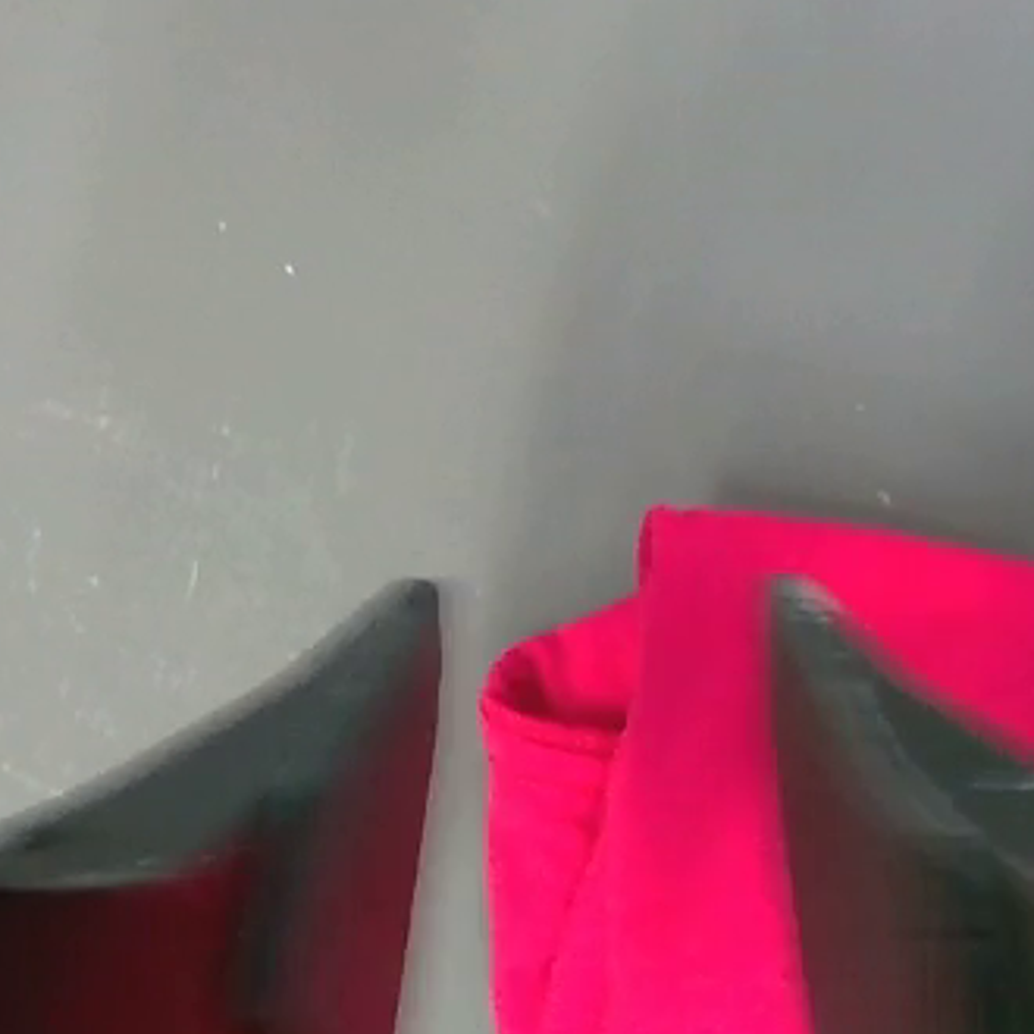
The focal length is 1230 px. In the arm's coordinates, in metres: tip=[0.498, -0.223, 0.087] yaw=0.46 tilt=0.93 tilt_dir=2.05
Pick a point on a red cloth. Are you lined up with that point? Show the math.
Red cloth: pixel (650, 1004)
Where the gripper would land if lowered straight down: (617, 582)
Offset right in the image ~ 0.004 m
Offset up in the image ~ -0.061 m
Image right, in the arm's axes = (cos(yaw), sin(yaw)) = (cos(0.46), sin(0.46)) = (0.896, 0.444)
Image up, in the arm's axes = (-sin(yaw), cos(yaw)) = (-0.444, 0.896)
Move = offset right * image right + offset up * image up = 0.004 * (0.896, 0.444) + (-0.061) * (-0.444, 0.896) = (0.031, -0.053) m
Goal = tip + move = (0.498, -0.223) + (0.031, -0.053) = (0.529, -0.276) m
Distance to move = sqrt(0.031**2 + (-0.053)**2) = 0.061 m
Lined up (within 0.02 m)? 0.061 >= 0.02, so no
